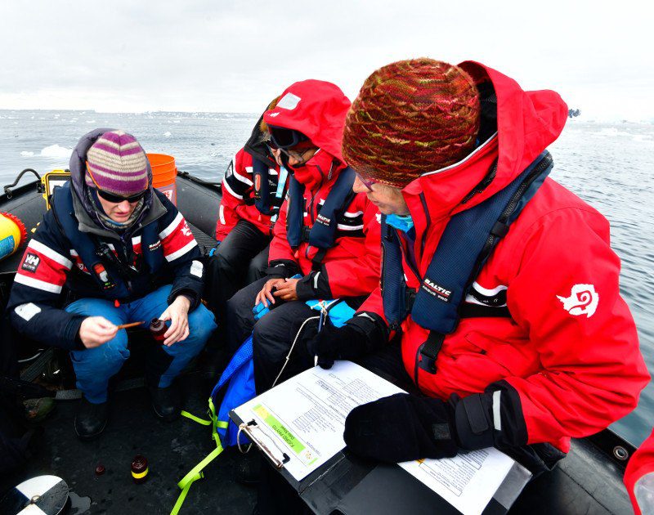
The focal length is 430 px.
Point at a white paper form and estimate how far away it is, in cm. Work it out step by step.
Location: (313, 412)
Edges: (262, 441), (377, 376)
Size in the image = sqrt((377 - 262)**2 + (441 - 376)**2) = 132 px
Real size ~ 22.9 cm
Depth = focal length * real size / size in the image = 430 * 22.9 / 132 = 74.6 cm
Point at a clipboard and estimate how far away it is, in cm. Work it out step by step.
Location: (280, 454)
Edges: (228, 414), (318, 477)
Size in the image = sqrt((318 - 228)**2 + (477 - 414)**2) = 110 px
Real size ~ 16.9 cm
Depth = focal length * real size / size in the image = 430 * 16.9 / 110 = 66.1 cm
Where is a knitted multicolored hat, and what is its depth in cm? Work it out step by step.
Location: (411, 120)
Edges: (346, 161), (473, 82)
Size in the image = sqrt((473 - 346)**2 + (161 - 82)**2) = 150 px
Real size ~ 22.6 cm
Depth = focal length * real size / size in the image = 430 * 22.6 / 150 = 64.8 cm
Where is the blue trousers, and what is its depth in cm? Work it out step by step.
Location: (118, 350)
Edges: (72, 360), (212, 315)
Size in the image = sqrt((212 - 72)**2 + (360 - 315)**2) = 147 px
Real size ~ 41.7 cm
Depth = focal length * real size / size in the image = 430 * 41.7 / 147 = 122.0 cm
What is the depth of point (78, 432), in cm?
116.6
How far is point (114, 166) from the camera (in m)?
1.013
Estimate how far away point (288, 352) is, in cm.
108.5
